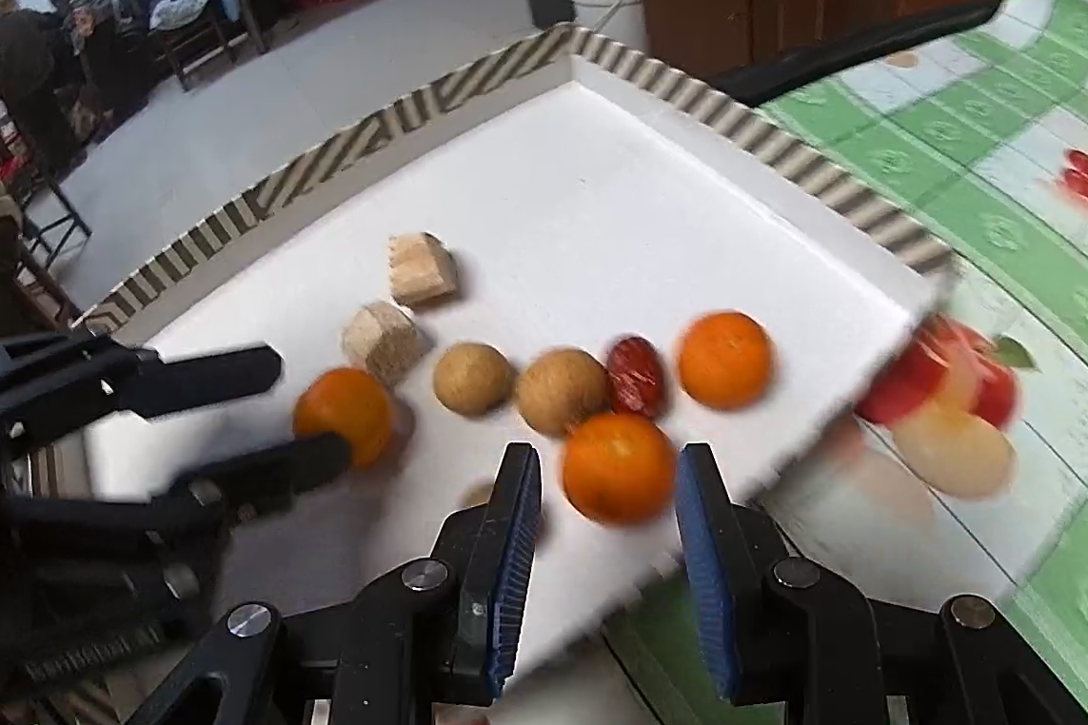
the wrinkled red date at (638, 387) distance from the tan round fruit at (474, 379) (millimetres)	51
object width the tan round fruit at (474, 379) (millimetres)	24
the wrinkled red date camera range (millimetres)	177
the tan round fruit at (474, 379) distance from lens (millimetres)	179
